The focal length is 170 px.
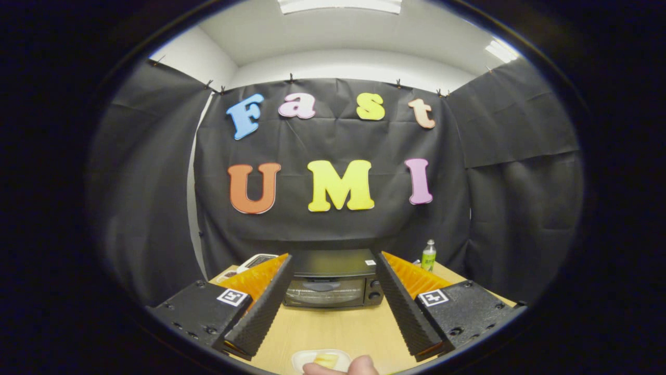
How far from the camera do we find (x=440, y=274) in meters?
0.570

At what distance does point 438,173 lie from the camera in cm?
90.9

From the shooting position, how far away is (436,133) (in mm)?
920

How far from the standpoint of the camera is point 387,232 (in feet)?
2.708

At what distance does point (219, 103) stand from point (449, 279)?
180.3 cm

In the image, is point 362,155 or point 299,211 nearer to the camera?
point 299,211

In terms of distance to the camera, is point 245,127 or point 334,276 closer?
point 334,276

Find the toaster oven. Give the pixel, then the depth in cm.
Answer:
(333, 284), 40.0 cm

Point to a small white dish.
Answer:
[312,358]

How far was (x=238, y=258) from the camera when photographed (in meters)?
0.735

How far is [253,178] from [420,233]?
3.251 ft

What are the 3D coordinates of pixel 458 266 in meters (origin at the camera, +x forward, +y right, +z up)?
(0.835, 0.864, -0.626)

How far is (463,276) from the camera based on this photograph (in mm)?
784

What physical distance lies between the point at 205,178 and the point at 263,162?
37.3 cm

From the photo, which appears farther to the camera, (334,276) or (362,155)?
(362,155)

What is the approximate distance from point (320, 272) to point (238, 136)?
36.45 inches

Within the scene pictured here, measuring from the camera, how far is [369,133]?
3.023 ft

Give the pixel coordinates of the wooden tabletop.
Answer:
[338, 328]

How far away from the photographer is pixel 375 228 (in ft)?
2.705

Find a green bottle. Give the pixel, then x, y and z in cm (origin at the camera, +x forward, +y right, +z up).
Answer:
[428,255], at (56.7, 37.8, -30.9)

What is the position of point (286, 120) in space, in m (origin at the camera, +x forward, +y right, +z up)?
(0.871, -0.302, 0.469)
